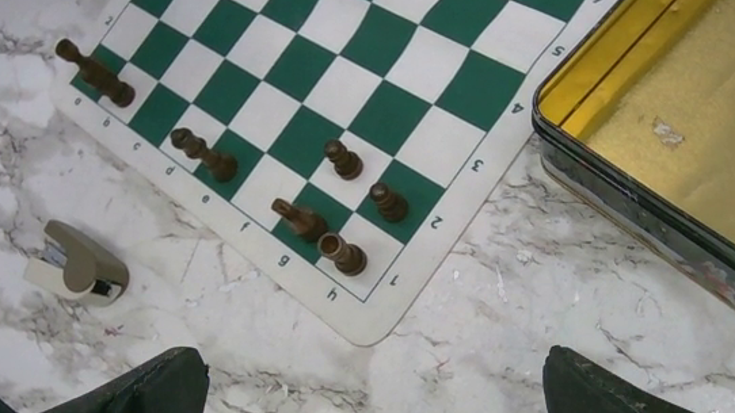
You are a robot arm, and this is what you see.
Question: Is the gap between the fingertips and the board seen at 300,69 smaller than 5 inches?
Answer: No.

